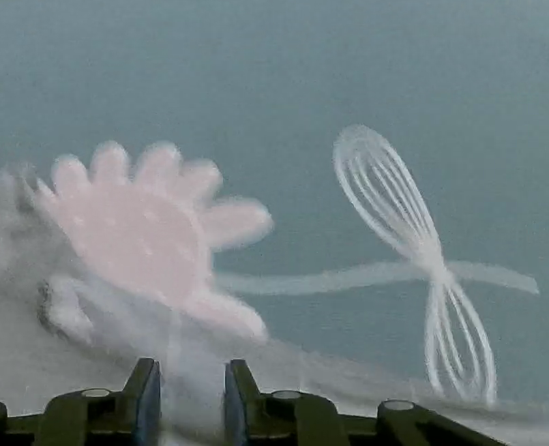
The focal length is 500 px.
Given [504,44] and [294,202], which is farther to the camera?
[504,44]

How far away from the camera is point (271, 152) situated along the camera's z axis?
0.24m

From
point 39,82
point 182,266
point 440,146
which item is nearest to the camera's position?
point 182,266

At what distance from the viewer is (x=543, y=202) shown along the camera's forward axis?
0.730 ft

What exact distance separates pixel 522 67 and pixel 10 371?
32.6 cm

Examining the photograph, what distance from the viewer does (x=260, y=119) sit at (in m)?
0.26

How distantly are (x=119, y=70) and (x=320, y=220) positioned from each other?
0.532ft

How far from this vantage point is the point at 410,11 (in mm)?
321

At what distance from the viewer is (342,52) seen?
29.1 cm

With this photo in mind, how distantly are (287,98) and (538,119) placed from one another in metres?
0.14

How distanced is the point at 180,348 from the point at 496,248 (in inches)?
5.49

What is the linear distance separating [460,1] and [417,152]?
6.78 inches

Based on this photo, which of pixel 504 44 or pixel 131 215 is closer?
pixel 131 215

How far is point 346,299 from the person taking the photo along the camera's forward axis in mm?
196

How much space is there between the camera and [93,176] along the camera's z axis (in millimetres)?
238

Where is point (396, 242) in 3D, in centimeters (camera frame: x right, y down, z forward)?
(5.2, 0.8, 21.1)

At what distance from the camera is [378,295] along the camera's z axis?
0.646 ft

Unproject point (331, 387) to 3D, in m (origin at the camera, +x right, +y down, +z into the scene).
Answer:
(0.021, 0.057, 0.174)

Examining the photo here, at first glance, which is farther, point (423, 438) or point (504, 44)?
point (504, 44)

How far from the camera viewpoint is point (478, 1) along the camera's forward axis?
0.33m

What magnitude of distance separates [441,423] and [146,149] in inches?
7.93

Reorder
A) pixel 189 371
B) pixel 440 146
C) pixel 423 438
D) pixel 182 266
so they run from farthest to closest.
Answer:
1. pixel 440 146
2. pixel 182 266
3. pixel 189 371
4. pixel 423 438

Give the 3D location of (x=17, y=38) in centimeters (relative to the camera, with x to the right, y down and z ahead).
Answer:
(-18.7, -14.3, 33.0)
